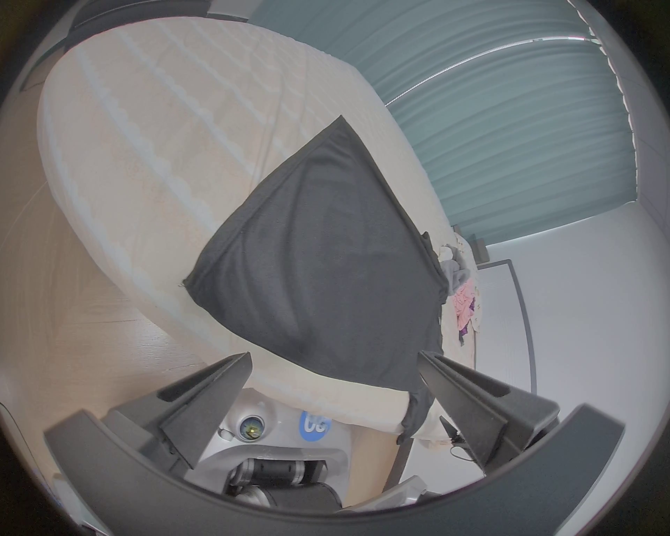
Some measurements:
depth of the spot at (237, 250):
14.6 cm
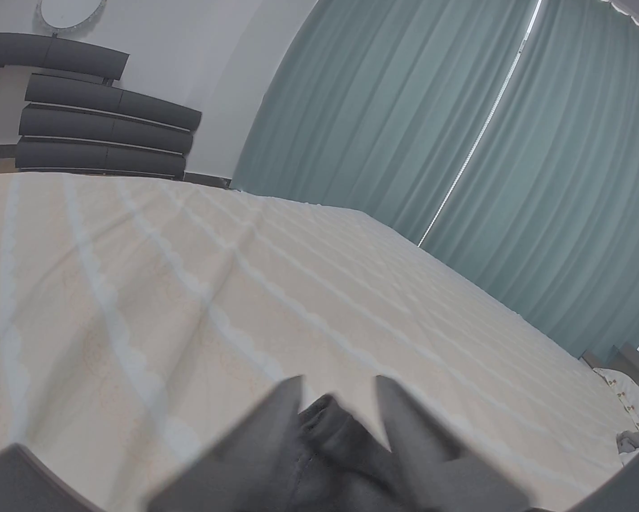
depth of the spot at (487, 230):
109.8 cm
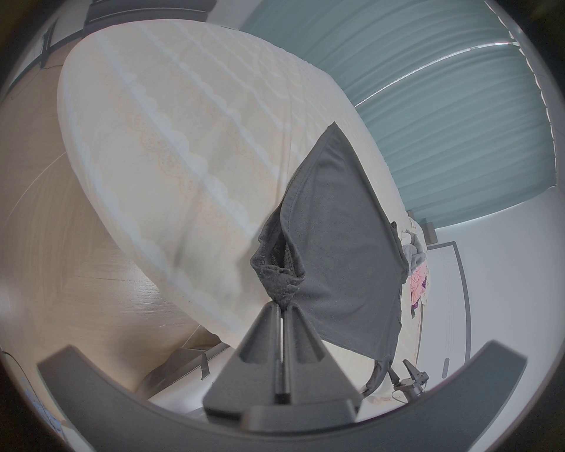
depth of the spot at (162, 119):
10.0 cm
